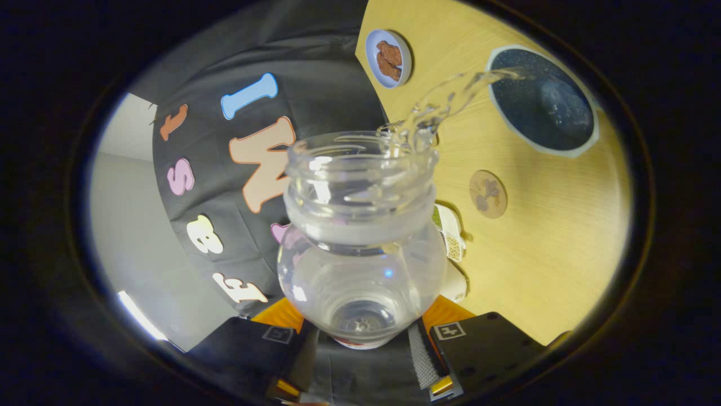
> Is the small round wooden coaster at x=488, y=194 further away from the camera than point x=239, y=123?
Nope.
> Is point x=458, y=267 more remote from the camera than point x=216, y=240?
Nope.
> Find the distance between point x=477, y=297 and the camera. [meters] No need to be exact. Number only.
0.34
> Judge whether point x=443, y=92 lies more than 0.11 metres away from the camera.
Yep.
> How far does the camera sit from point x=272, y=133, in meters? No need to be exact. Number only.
0.61
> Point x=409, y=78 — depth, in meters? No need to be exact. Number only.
0.29
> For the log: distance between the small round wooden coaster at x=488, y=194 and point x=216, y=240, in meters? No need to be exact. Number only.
1.07
